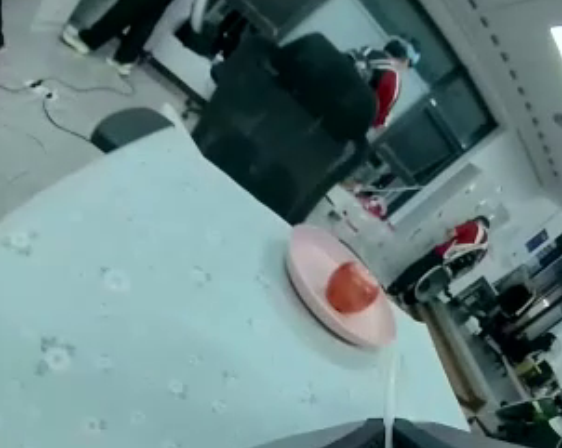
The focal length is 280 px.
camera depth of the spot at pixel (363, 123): 85.2cm
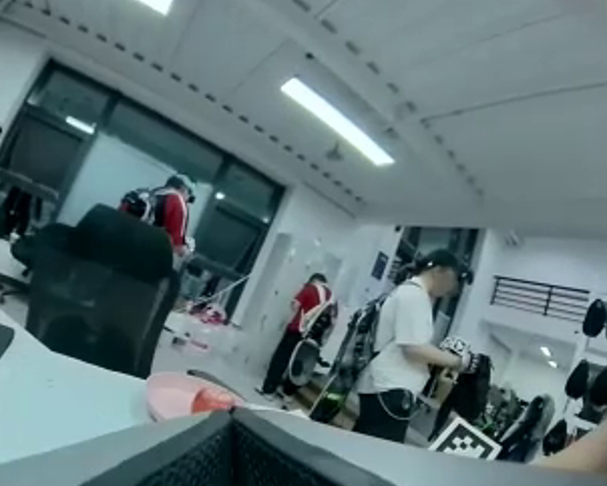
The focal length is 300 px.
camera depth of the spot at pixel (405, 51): 203.3cm
